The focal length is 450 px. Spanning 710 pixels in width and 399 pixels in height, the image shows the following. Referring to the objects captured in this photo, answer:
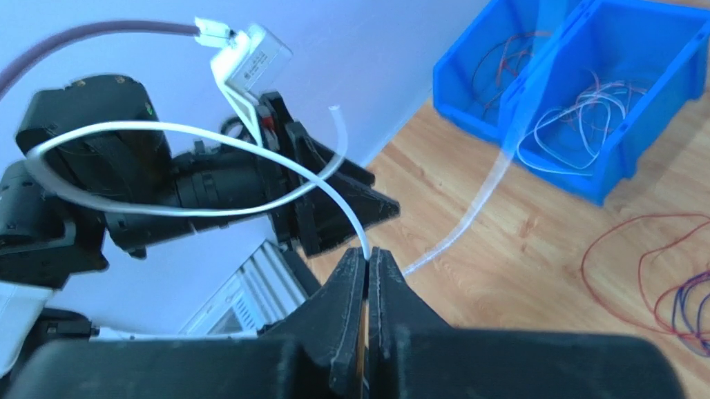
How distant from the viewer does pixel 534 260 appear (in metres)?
0.587

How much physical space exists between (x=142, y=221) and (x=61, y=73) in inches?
16.00

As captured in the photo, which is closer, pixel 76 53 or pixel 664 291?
pixel 664 291

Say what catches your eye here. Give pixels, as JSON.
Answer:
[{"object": "white cable", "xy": [358, 232]}]

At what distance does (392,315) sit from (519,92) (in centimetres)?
57.2

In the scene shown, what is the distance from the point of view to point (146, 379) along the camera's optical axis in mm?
32

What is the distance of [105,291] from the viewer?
766mm

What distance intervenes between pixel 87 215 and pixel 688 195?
2.039 ft

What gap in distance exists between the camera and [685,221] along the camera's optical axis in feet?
1.675

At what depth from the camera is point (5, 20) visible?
52.1 centimetres

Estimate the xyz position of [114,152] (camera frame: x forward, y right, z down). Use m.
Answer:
(0.248, -0.132, -0.026)

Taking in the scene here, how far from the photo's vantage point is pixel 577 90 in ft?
2.131

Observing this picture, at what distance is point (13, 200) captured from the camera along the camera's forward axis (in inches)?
11.39

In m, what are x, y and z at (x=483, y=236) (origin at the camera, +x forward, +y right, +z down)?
(0.644, 0.188, 0.054)

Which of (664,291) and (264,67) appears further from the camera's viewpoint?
(664,291)

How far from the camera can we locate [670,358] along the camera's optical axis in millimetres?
461

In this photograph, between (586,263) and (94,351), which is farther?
(586,263)

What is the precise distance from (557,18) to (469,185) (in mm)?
300
